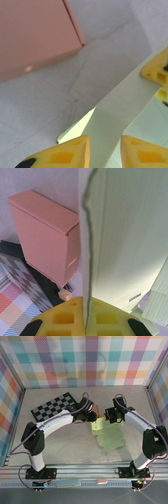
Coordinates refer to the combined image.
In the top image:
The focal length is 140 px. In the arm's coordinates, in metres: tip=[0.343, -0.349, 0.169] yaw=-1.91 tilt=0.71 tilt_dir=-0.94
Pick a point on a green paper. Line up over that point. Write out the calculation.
Green paper: at (112, 121)
Going straight down, the gripper lands at: (85, 132)
Gap right in the picture: about 0.016 m
Gap up in the picture: about 0.011 m
Picture right, in the arm's axes = (cos(yaw), sin(yaw)) = (cos(-1.91), sin(-1.91)) = (-0.333, -0.943)
Picture up, in the arm's axes = (-sin(yaw), cos(yaw)) = (0.943, -0.333)
Move = gap right * picture right + gap up * picture up = 0.016 * (-0.333, -0.943) + 0.011 * (0.943, -0.333) = (0.005, -0.019) m
New position = tip + move = (0.343, -0.349) + (0.005, -0.019) = (0.348, -0.368) m
Distance to move = sqrt(0.005^2 + (-0.019)^2) = 0.01965 m
Lined up before the move (within 0.02 m)? 0.01965 < 0.02, so yes
